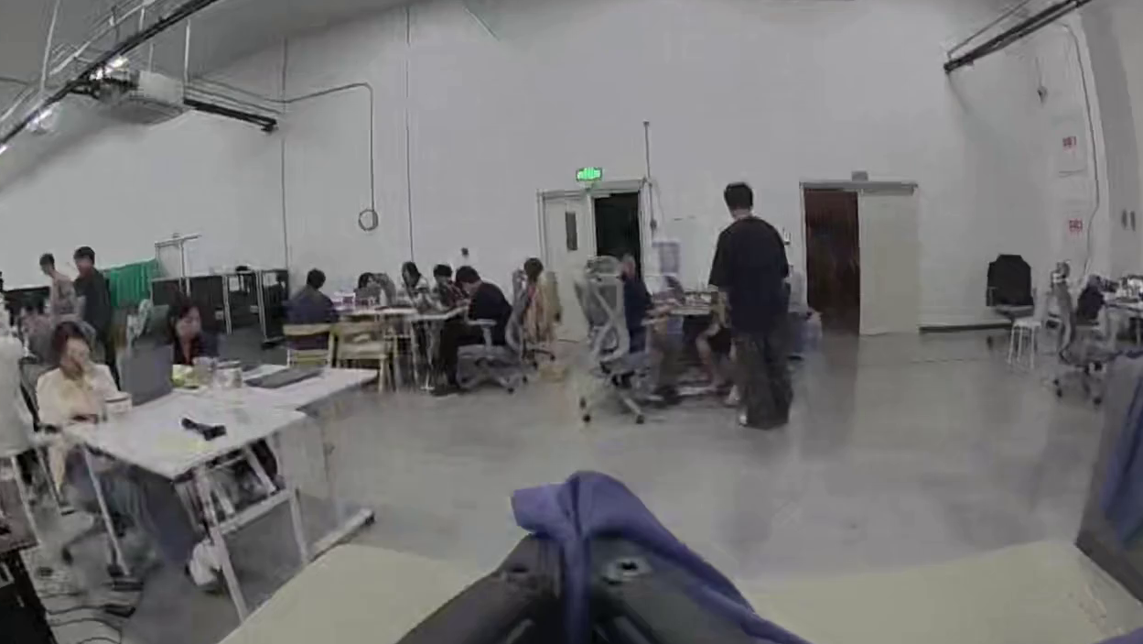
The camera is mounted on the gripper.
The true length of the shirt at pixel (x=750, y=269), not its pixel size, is 0.77 m.
